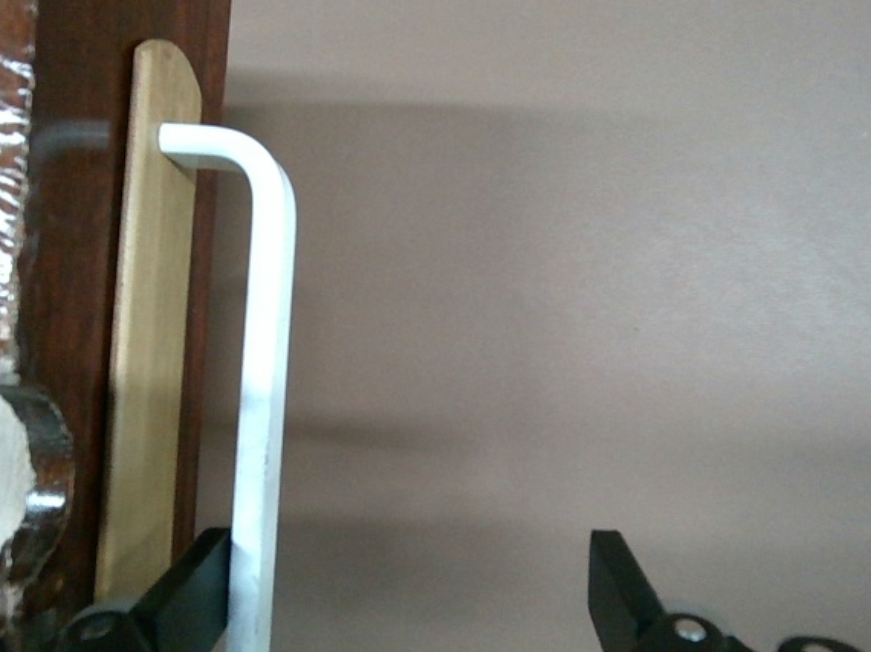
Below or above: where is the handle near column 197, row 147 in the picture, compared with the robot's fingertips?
above
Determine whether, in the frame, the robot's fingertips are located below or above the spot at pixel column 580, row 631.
above
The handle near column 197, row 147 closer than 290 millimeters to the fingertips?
yes
